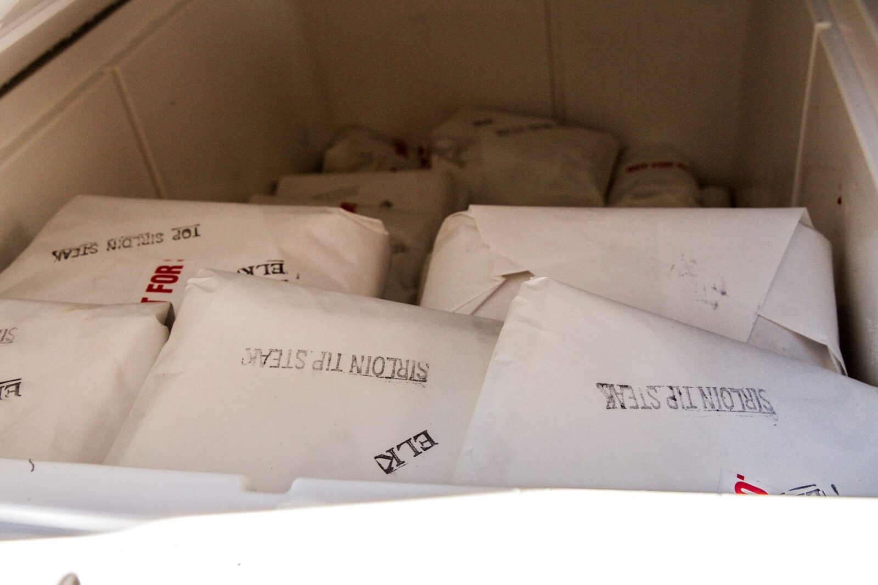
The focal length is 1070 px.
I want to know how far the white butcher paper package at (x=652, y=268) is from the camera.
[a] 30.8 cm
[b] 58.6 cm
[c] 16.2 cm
[b]
